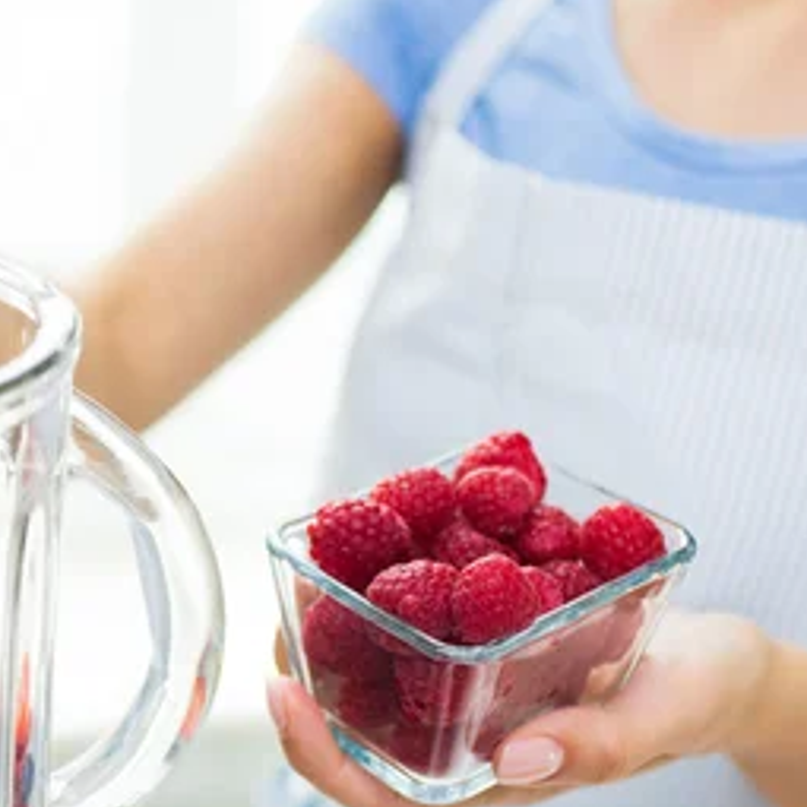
the square glass bowl at (463, 685) width estimate (centimeters): 8.2
spatial distance the blender pitcher handle at (169, 625) to the square glass bowl at (463, 685) (centimeters): 8.6
measured depth of the square glass bowl at (463, 685) (centimeters): 62.0
